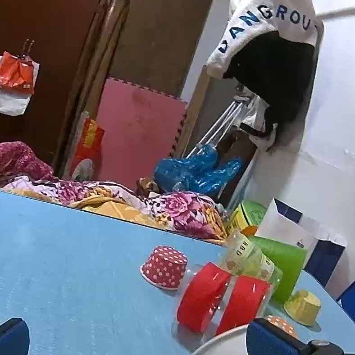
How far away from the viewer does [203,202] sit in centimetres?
133.5

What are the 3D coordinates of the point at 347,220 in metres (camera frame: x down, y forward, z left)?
(0.114, 0.995, -0.558)

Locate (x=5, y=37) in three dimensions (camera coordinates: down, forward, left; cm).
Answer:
(-106.6, 204.3, 116.1)

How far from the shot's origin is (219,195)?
1.636 m

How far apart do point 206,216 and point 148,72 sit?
188.6 cm

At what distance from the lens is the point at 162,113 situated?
9.382 ft

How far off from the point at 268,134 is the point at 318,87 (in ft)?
1.075

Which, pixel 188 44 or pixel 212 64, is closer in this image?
pixel 212 64

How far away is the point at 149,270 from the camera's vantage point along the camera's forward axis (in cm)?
33.5

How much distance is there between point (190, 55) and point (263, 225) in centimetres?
221.9

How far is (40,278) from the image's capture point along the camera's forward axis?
26.2 centimetres

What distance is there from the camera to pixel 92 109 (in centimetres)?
263.2

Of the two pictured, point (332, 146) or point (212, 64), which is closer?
point (332, 146)

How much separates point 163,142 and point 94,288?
2.654 m

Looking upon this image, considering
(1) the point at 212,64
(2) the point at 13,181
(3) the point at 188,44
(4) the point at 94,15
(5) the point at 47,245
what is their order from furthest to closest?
(3) the point at 188,44 > (4) the point at 94,15 > (1) the point at 212,64 > (2) the point at 13,181 > (5) the point at 47,245

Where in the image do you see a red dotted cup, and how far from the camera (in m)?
(164, 265), 0.330 m

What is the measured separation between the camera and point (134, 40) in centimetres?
272.1

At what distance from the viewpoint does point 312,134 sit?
4.363ft
